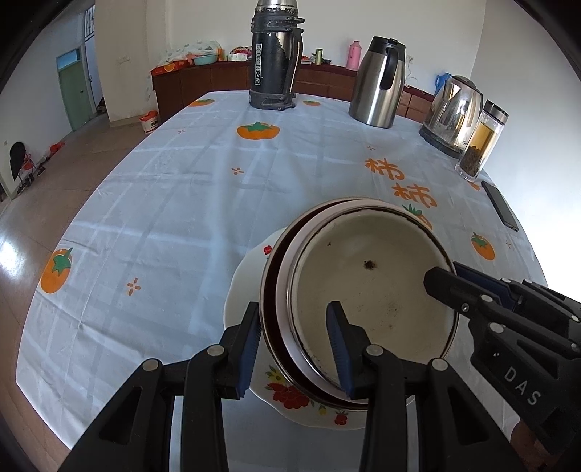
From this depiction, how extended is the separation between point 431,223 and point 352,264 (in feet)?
0.726

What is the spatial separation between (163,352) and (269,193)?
225mm

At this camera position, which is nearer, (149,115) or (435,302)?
(435,302)

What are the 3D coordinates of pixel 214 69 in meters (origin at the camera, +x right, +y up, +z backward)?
(-0.782, 1.790, -1.566)

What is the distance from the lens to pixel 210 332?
0.580 feet

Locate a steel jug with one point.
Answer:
[380,84]

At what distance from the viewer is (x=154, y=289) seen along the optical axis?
19.3 cm

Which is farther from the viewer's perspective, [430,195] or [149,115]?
[149,115]

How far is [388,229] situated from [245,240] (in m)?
0.154

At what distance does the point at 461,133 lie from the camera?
429 millimetres

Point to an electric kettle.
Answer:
(454, 116)

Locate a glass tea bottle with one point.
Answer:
[483,142]

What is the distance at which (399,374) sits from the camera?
0.060 meters

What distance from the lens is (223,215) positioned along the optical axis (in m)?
0.258

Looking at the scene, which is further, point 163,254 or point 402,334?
point 163,254

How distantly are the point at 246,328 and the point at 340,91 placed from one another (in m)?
2.261

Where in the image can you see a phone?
(503, 205)

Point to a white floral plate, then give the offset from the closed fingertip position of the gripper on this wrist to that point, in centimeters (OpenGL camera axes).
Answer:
[247, 276], offset (-3.5, 1.5, -3.8)

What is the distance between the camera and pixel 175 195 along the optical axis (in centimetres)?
27.4

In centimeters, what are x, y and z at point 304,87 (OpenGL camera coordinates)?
(10.5, 154.2, -170.4)

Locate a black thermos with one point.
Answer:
[276,55]

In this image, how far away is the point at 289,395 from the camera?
12.1 centimetres

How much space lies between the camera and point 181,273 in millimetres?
207
